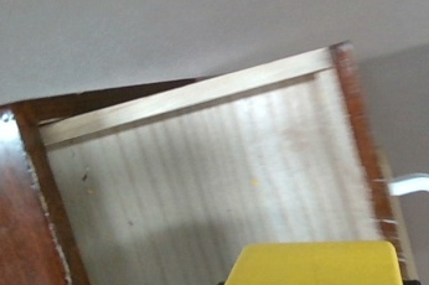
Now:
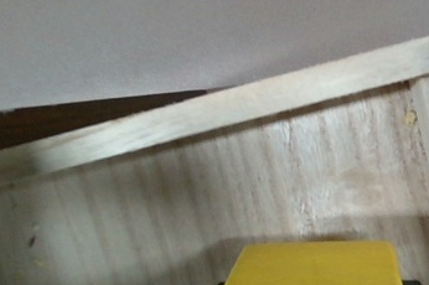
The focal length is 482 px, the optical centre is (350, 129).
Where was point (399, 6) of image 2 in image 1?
[335, 16]
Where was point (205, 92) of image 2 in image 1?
[193, 80]
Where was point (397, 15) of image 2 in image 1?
[333, 22]
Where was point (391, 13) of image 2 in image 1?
[329, 21]
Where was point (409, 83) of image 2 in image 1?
[313, 74]
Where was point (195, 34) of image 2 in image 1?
[186, 36]
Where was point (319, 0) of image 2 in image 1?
[277, 12]
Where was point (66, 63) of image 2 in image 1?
[89, 59]
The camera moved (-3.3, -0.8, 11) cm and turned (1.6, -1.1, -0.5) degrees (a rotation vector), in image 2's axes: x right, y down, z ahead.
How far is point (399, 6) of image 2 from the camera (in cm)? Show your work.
Same point in image 1: (335, 16)
Lens distortion: small
With the camera's turn undone = (335, 16) rotated by (-1.6, 1.1, 0.5) degrees = (345, 30)
Disparity in x = 345 - 399 = -54 px
Pixels from centre = 345 - 350 = -5 px
Depth = (focal length × move right - pixels from centre × move ahead) / disparity = (482 × (-3.3) - (-5) × 11) / (-54) = (-1590.6 - (-55)) / (-54) = -1535.6 / (-54) = 28.4 cm
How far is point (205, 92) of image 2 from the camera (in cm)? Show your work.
Same point in image 1: (193, 80)
Lens distortion: small
With the camera's turn undone = (193, 80) rotated by (-1.6, 1.1, 0.5) degrees = (204, 93)
Disparity in x = 204 - 205 = -1 px, too small to triangulate
Depth ≈ 29.7 cm
